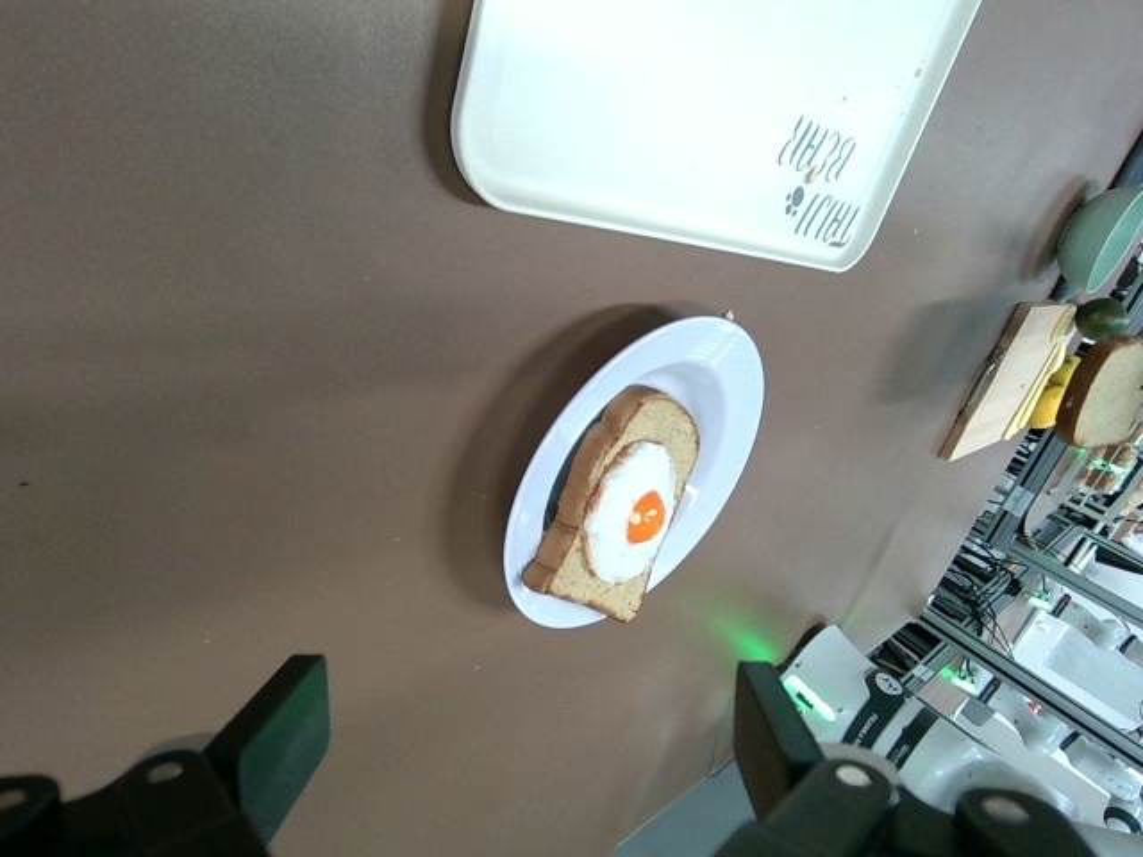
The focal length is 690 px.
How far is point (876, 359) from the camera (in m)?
0.670
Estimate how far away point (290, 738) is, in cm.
13.1
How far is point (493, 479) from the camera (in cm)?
38.7
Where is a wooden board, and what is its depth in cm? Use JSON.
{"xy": [1029, 349], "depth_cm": 99.7}
